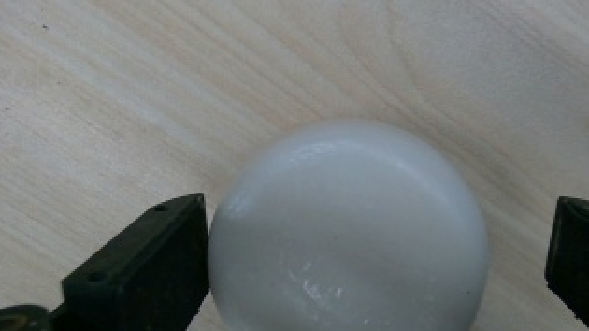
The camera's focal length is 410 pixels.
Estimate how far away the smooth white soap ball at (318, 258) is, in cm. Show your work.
True size ~ 6.0 cm
Opposite edges: (210, 258), (487, 258)
Size in pixels = 487 - 210 = 277 px
Depth = focal length * true size / size in pixels = 410 * 6.0 / 277 = 8.9 cm
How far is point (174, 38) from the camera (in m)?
0.119
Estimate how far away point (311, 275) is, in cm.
9.0
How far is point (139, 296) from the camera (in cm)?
6.3
